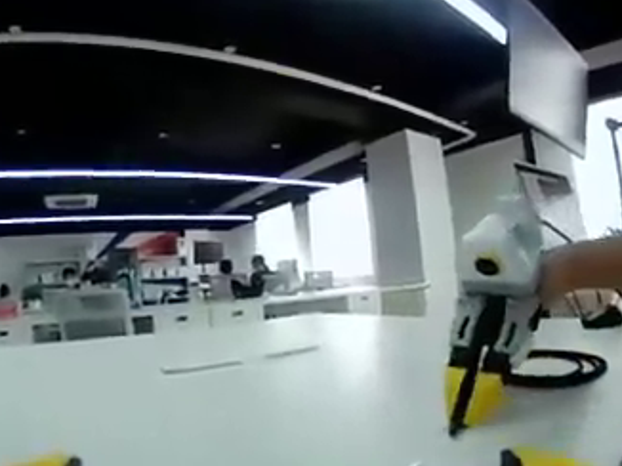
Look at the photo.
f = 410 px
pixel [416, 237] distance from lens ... 4.7 metres
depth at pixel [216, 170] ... 5.8 metres
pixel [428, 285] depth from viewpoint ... 4.4 metres
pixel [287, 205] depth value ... 6.7 metres
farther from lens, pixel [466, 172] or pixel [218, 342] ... pixel [466, 172]
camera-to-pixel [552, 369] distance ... 0.4 metres
